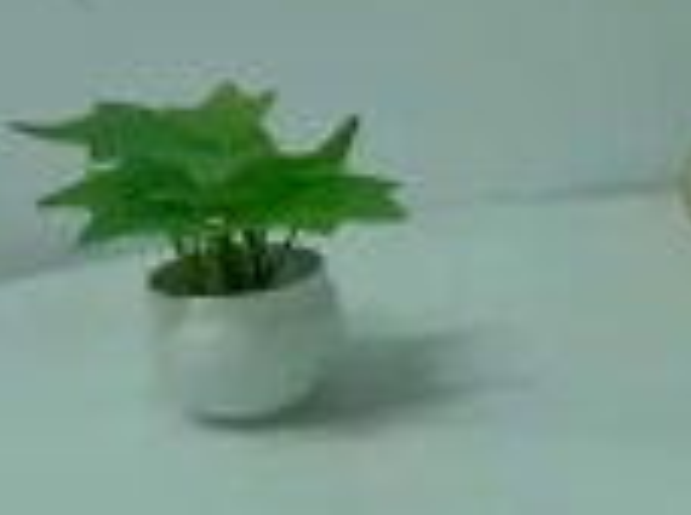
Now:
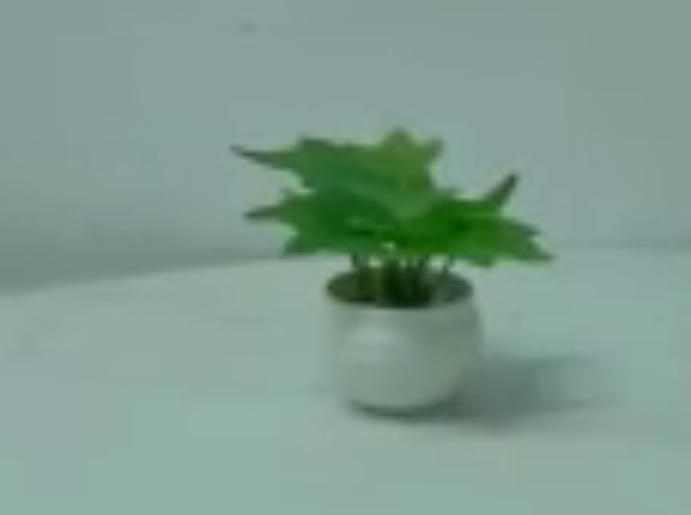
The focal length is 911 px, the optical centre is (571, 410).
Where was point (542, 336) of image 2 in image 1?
[416, 311]
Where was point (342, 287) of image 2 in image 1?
[169, 278]
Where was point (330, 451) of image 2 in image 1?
[170, 472]
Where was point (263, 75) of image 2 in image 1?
[99, 51]
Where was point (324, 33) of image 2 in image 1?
out of view
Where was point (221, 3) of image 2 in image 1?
out of view
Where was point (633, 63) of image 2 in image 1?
out of view
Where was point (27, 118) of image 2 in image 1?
out of view
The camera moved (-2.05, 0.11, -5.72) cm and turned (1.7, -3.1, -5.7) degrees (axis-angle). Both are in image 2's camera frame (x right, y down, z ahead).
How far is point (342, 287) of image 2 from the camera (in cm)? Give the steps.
Same point in image 1: (169, 278)
Lens distortion: too large to triangulate
Estimated depth ≈ 33.3 cm
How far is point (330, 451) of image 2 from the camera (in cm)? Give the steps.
Same point in image 1: (170, 472)
Lens distortion: too large to triangulate
Estimated depth ≈ 31.9 cm
